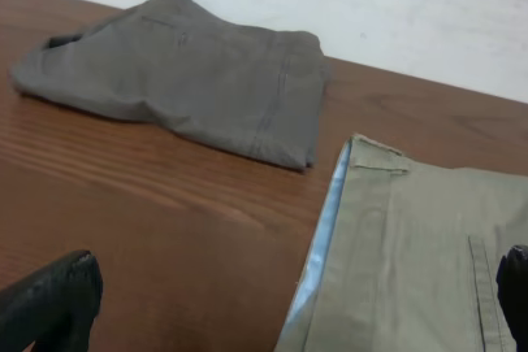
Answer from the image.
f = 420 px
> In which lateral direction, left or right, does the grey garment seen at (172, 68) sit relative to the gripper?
Left, as far as I can tell.
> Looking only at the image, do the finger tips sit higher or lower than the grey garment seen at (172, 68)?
The finger tips are lower in the image.
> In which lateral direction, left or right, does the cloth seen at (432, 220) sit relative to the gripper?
Right, as far as I can tell.
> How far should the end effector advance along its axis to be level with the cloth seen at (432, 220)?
Approx. 0.216 meters.
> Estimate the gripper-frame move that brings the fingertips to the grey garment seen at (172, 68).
You'd move 0.125 meters left, 0.062 meters down and 0.322 meters forward.
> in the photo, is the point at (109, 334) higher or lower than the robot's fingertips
In the photo, the point at (109, 334) appears lower than the robot's fingertips.
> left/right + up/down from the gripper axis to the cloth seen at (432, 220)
To center the cloth seen at (432, 220) on the tool axis, the gripper moves 0.113 meters right and 0.162 meters down.
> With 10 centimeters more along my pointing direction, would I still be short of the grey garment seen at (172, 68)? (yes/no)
Yes.
